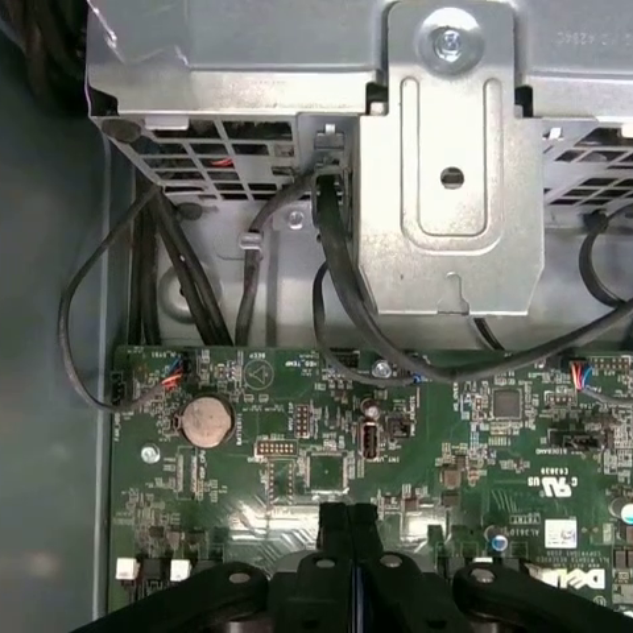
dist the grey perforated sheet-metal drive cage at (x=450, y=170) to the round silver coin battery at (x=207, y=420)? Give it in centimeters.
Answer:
That's roughly 13.1 cm.
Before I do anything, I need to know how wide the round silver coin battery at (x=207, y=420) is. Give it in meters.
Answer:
Something like 0.022 m.
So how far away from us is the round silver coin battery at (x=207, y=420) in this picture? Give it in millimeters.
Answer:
208 mm, roughly.
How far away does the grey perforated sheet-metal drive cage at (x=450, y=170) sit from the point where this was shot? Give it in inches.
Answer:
The camera is 5.4 in from the grey perforated sheet-metal drive cage at (x=450, y=170).
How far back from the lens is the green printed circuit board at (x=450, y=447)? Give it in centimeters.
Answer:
Maybe 21.4 cm.
